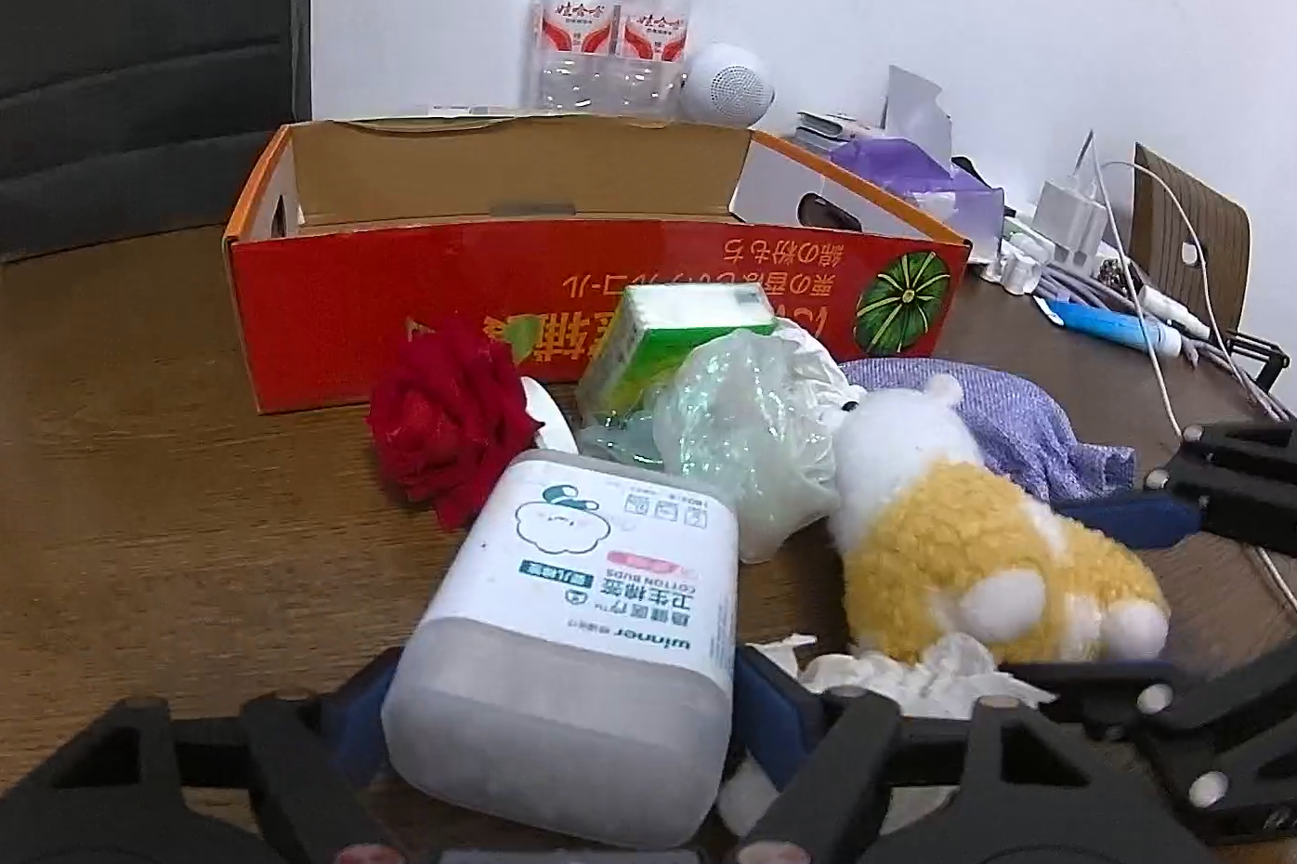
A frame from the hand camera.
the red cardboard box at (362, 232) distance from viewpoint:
207 millimetres
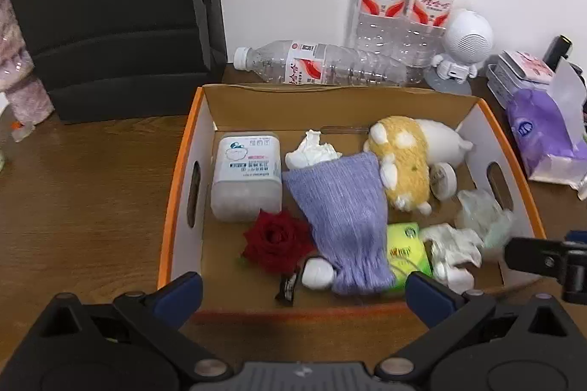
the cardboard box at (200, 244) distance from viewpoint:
283 millimetres
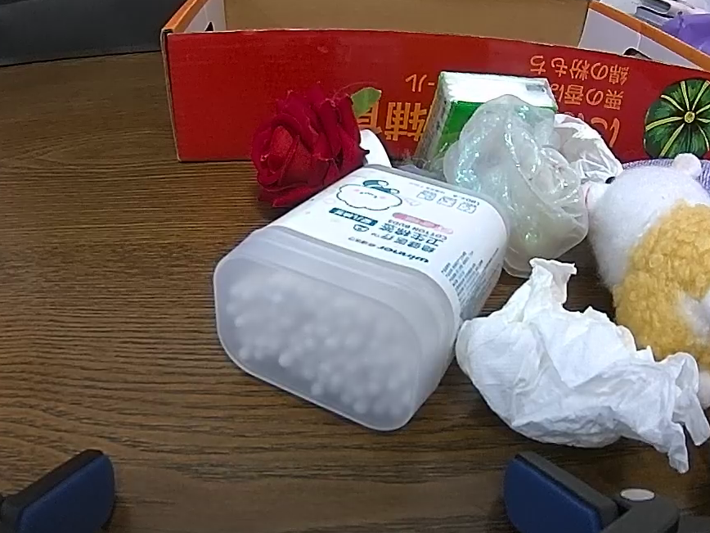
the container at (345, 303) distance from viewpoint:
156 millimetres
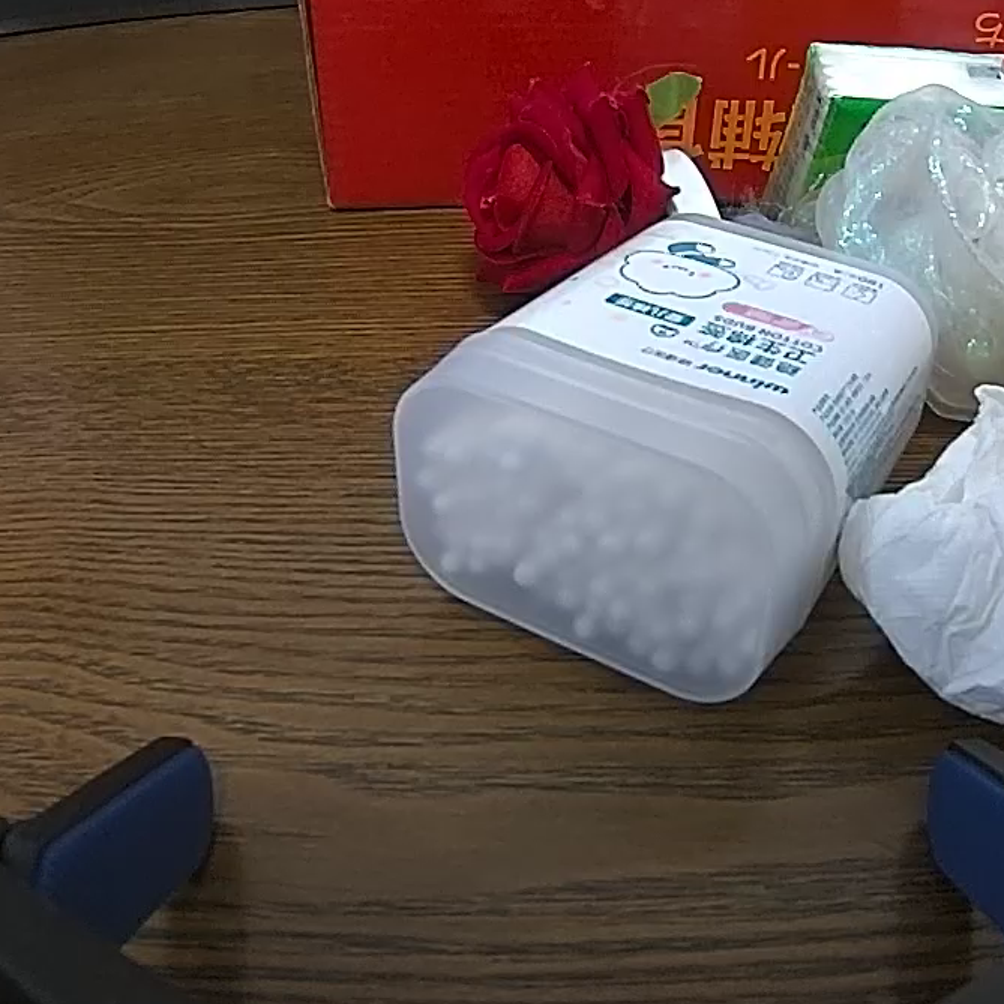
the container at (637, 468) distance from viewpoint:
155 millimetres
